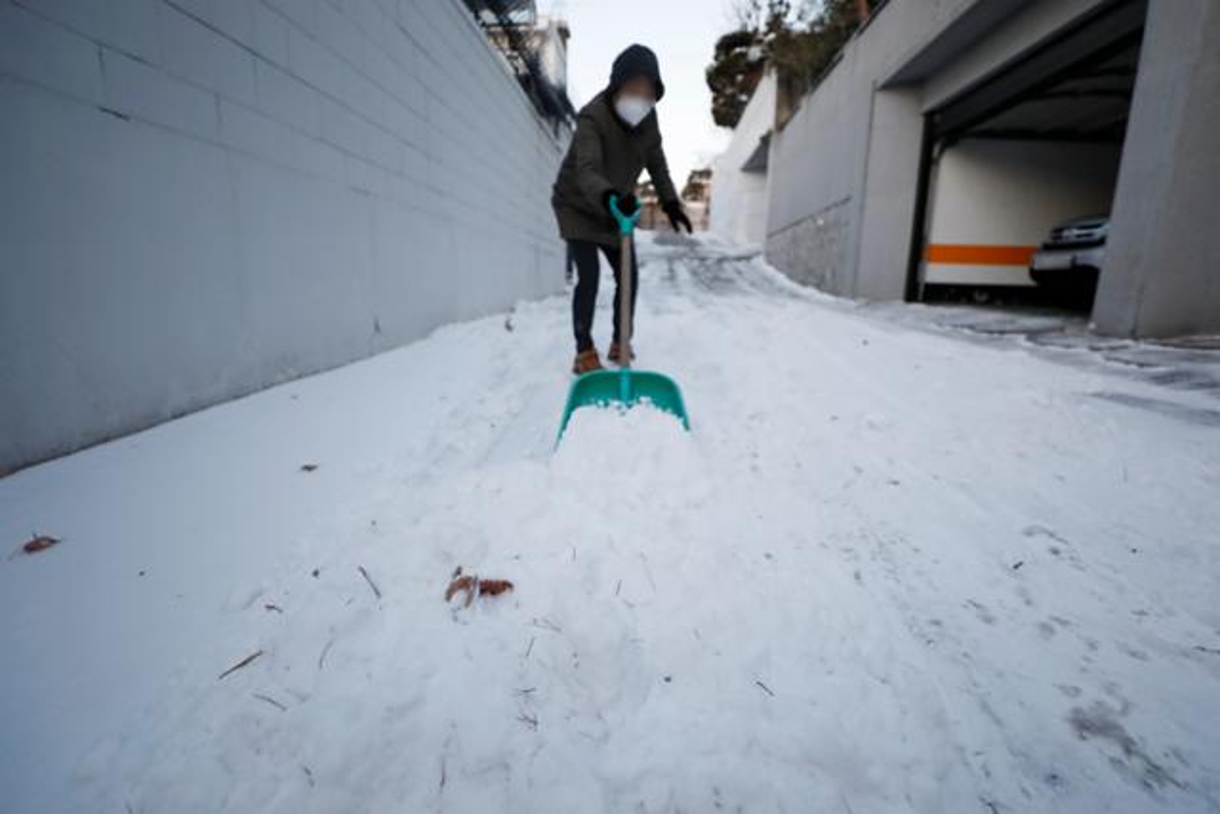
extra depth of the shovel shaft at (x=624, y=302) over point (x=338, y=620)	1.01 m
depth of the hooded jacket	3.18 m
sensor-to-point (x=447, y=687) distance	1.40 m
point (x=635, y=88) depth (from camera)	2.95 m
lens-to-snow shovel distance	2.44 m
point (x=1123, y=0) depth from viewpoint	4.51 m
